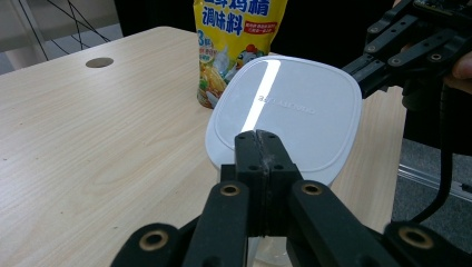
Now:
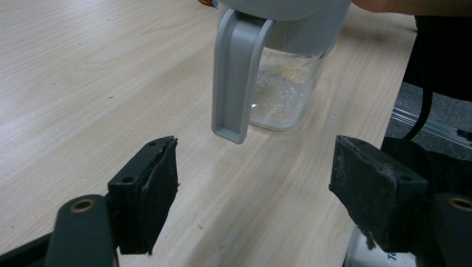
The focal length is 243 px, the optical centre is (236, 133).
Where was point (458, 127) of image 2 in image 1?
[461, 181]
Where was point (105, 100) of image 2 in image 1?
[109, 231]
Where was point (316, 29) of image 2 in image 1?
hidden
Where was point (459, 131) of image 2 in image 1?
[463, 186]
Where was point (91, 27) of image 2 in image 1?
[101, 139]
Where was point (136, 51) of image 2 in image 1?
[141, 167]
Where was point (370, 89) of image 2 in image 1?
[364, 203]
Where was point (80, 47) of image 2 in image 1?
[89, 164]
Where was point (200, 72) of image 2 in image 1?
[201, 191]
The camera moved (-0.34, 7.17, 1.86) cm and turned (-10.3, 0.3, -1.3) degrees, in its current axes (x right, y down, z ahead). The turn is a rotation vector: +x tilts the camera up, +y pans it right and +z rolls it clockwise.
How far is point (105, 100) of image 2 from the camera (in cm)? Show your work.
Match in image 1: (109, 231)
Lens distortion: small
With the camera's turn undone = (109, 231) rotated by (10.3, -0.3, 1.3) degrees = (112, 181)
Shift in y = 181 - 100 = 81 px
Pixels from centre = 181 - 133 = 48 px
Depth = (focal length * move down - pixels from centre * move ahead) / shift = (243 * 7.17 - 48 * 1.86) / 81 = (1742.31 - 89.28) / 81 = 1653.03 / 81 = 20.4 cm
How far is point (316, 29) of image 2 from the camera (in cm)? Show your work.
Match in image 1: hidden, so can't triangulate
Depth: about 12.6 cm
